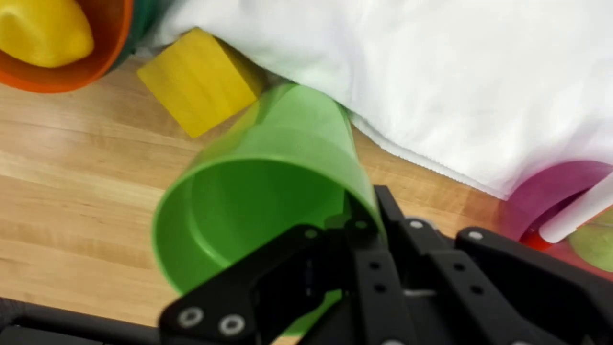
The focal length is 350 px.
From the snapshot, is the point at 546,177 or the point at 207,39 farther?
the point at 546,177

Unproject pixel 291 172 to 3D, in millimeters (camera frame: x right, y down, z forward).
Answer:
(-10, 0, 223)

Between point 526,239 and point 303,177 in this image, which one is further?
point 526,239

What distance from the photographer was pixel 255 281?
94 mm

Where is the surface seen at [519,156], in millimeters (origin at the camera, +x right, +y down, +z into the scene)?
(167, -12, 276)

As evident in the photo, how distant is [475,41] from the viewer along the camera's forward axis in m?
0.233

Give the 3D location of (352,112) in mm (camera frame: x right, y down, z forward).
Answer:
(33, -44, 258)

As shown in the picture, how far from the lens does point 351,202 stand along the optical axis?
0.483 feet

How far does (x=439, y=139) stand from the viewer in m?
0.270

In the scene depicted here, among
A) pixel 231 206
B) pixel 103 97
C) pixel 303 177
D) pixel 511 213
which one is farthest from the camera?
pixel 511 213

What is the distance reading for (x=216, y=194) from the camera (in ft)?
0.617

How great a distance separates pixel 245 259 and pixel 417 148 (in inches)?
7.97

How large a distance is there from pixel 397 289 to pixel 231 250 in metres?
0.125

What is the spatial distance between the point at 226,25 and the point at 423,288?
0.185m

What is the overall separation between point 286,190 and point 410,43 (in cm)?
12.8

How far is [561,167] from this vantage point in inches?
10.76

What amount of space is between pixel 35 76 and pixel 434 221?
11.92 inches

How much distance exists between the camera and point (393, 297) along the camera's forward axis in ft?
0.272

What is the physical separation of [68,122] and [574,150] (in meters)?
0.389

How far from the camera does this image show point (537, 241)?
0.290 m

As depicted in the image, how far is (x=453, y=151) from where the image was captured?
275 millimetres

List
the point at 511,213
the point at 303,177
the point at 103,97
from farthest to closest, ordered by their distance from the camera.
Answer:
1. the point at 511,213
2. the point at 103,97
3. the point at 303,177

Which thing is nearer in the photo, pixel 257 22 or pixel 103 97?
pixel 257 22
